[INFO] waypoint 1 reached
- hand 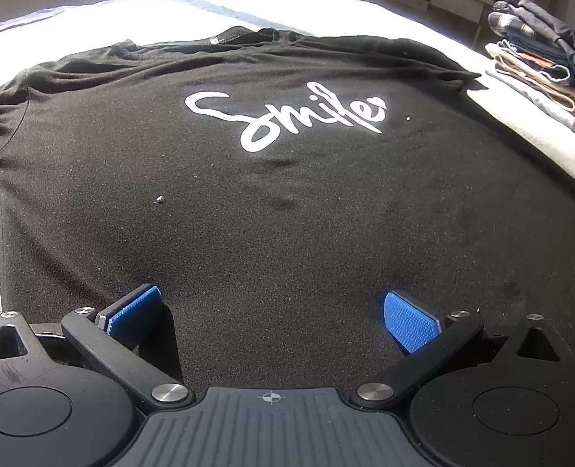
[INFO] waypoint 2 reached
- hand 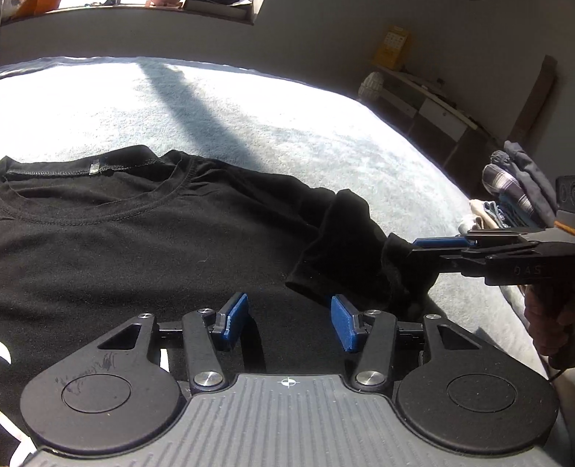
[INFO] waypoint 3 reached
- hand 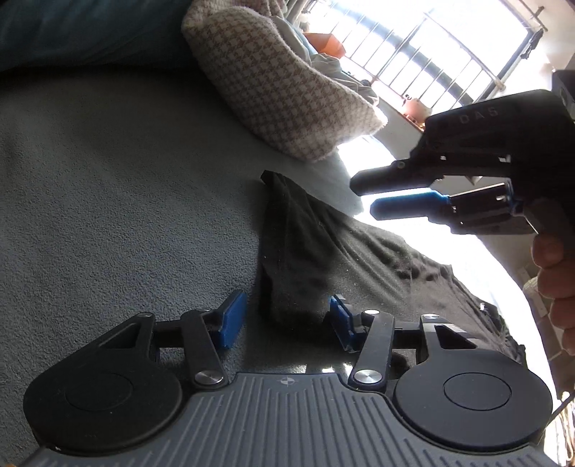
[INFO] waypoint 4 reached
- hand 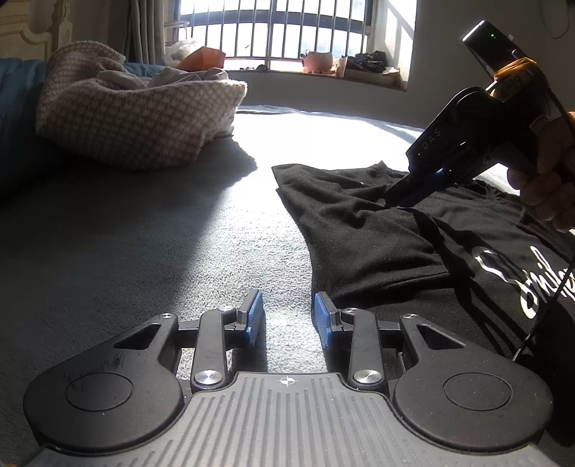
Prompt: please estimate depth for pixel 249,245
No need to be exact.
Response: Close to 20 cm.

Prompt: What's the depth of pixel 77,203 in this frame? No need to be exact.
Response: Somewhere near 24 cm.

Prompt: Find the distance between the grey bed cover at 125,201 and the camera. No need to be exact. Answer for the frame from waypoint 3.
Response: Roughly 15 cm from the viewpoint.

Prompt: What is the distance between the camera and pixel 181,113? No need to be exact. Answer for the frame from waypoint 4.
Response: 30 cm.

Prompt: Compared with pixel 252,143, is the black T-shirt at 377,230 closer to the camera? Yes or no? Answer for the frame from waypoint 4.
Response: yes

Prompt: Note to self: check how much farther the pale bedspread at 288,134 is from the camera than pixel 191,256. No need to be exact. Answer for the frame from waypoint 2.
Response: About 23 cm.

